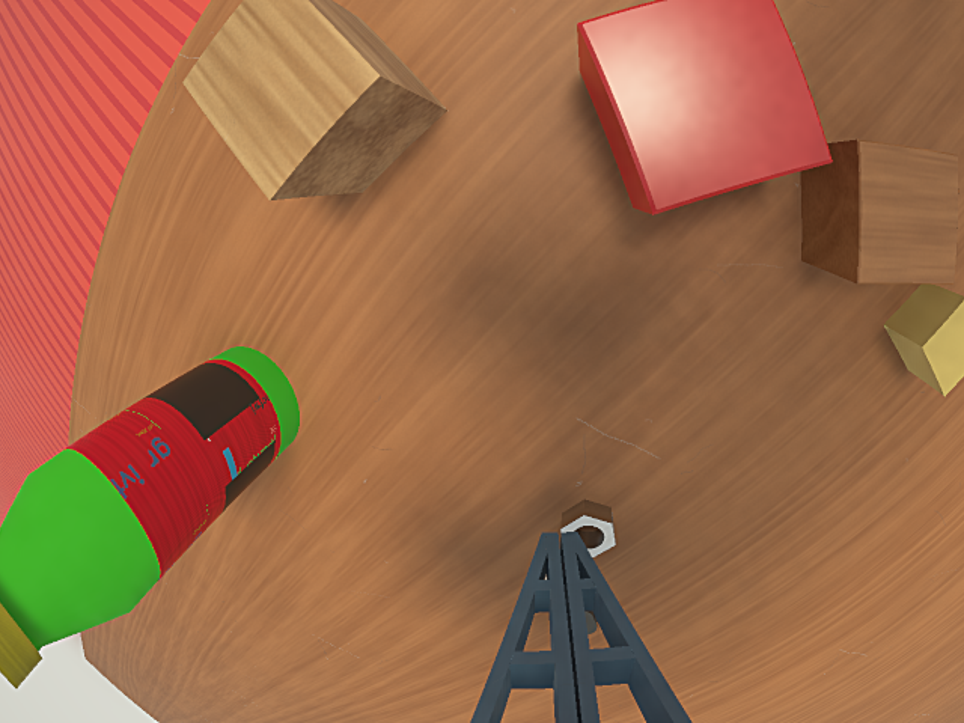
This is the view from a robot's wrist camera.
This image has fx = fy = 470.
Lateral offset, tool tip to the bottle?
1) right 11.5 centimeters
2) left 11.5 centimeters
2
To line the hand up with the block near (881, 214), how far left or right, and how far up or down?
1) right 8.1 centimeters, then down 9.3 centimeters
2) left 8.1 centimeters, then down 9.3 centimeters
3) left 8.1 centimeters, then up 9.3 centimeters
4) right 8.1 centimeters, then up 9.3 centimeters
4
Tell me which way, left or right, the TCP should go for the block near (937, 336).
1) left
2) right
2
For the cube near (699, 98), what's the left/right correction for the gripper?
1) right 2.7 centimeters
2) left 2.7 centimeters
1
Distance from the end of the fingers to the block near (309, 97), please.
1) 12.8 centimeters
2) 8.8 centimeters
1
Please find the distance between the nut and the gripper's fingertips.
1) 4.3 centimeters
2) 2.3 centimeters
1
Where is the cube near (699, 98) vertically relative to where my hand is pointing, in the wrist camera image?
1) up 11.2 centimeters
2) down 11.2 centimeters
1
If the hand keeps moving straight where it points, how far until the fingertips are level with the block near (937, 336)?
0.7 centimeters
